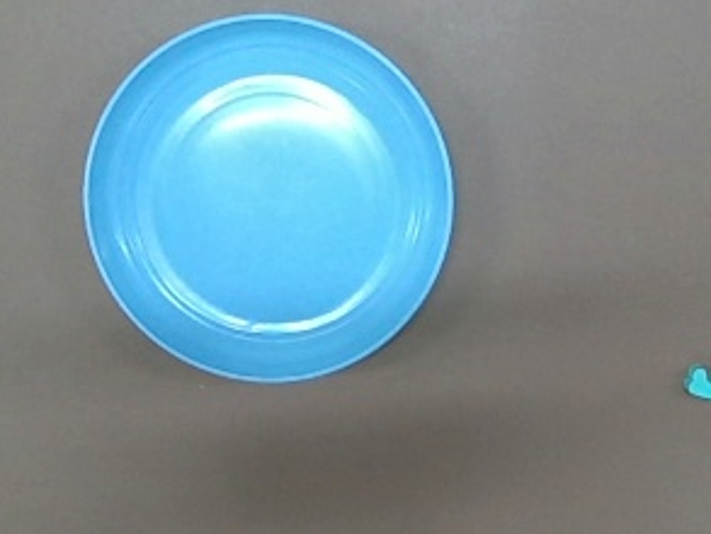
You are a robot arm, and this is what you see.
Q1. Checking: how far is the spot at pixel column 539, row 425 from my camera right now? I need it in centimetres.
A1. The depth is 54.8 centimetres.

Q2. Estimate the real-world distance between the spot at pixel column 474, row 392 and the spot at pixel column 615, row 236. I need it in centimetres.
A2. Around 12.0 centimetres, point to point.

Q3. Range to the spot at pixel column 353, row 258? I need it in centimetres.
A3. Around 52.8 centimetres.

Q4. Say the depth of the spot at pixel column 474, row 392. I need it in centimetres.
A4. It's roughly 54.5 centimetres from the lens.

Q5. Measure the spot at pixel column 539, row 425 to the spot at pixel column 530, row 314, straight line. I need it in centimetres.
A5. About 6.7 centimetres.

